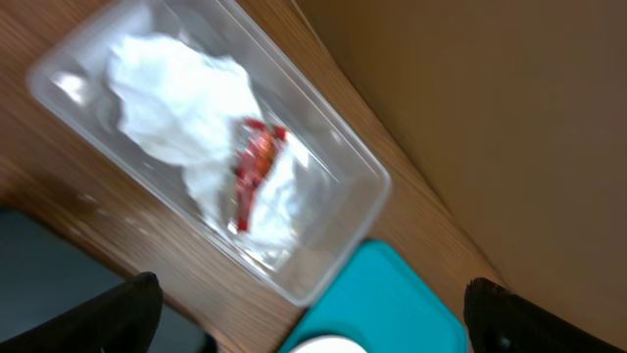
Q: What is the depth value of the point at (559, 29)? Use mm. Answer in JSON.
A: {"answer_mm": 269}
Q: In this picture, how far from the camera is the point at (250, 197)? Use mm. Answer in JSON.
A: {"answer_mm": 365}
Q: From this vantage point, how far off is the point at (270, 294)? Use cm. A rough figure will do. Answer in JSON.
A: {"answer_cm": 42}
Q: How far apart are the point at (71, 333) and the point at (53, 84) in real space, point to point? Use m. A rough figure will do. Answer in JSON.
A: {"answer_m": 0.28}
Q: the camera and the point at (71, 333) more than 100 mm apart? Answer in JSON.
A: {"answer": false}
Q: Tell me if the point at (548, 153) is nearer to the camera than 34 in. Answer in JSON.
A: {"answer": true}
